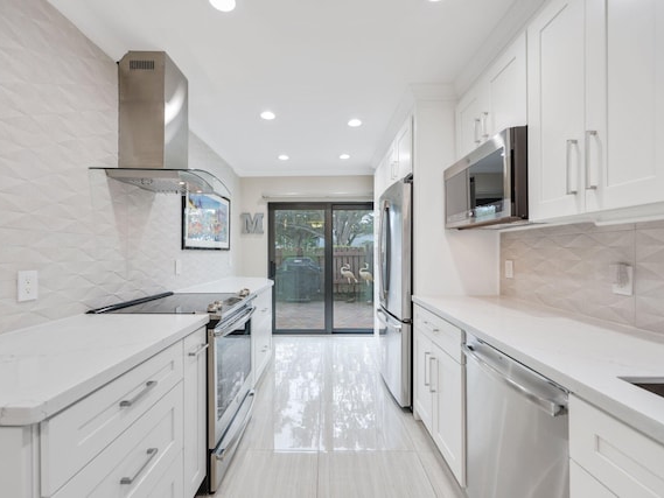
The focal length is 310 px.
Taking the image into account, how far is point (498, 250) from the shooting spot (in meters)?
2.31

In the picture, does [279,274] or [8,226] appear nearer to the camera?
[8,226]

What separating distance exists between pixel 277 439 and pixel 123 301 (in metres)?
1.34

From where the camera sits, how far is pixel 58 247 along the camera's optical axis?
1.38 metres

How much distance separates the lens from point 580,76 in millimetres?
1228

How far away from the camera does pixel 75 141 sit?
148 centimetres

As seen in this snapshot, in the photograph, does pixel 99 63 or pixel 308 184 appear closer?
pixel 99 63

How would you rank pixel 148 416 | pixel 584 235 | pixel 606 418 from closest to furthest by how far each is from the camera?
1. pixel 606 418
2. pixel 148 416
3. pixel 584 235

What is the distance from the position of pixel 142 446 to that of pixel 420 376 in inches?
68.3

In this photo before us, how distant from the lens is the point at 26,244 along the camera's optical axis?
1223 millimetres

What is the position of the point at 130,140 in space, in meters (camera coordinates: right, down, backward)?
(-1.21, -0.65, -1.78)

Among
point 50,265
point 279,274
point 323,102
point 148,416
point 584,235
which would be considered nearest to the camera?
point 148,416

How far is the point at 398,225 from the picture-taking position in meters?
2.49

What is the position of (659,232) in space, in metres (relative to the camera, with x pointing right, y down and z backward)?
(1.28, -0.06, -1.26)

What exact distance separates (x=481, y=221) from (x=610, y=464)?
4.18ft

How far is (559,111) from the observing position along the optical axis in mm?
1341

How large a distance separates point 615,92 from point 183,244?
9.33ft

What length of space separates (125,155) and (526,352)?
2.22 m

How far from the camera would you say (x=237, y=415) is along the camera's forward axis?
1.95 m

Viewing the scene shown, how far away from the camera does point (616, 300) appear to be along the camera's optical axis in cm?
143

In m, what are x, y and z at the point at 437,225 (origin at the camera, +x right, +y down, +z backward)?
(0.79, -0.18, -2.35)

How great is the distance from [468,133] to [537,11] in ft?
2.40

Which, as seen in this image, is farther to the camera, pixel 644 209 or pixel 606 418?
pixel 644 209
